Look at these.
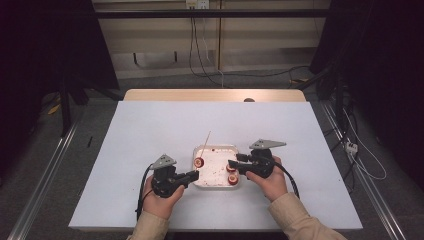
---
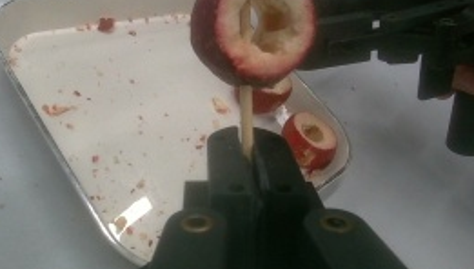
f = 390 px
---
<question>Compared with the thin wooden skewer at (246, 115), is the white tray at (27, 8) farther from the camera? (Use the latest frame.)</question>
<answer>yep</answer>
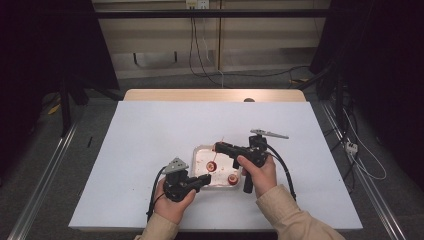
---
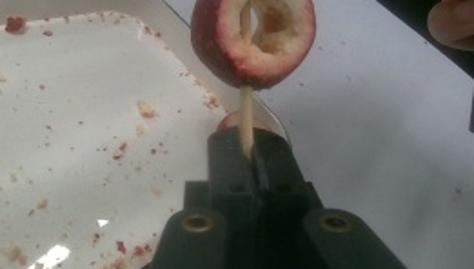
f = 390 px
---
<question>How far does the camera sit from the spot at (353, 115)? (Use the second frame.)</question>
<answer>27.6 cm</answer>
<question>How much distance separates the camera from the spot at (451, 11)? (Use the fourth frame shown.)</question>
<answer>15.2 cm</answer>
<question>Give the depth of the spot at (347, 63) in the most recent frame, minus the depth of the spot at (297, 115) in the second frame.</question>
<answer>12.3 cm</answer>
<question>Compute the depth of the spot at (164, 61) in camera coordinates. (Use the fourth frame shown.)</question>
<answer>22.3 cm</answer>
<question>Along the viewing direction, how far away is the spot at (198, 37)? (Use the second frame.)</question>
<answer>8.6 cm</answer>
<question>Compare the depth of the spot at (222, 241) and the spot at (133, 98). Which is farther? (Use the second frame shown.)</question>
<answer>the spot at (133, 98)</answer>
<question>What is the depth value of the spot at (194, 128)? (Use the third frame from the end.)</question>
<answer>19.7 cm</answer>
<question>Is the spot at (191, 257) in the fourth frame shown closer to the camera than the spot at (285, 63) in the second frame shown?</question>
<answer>yep</answer>
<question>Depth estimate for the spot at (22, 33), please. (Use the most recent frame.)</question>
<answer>18.5 cm</answer>
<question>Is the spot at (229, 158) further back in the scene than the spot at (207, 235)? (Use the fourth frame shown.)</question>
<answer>yep</answer>
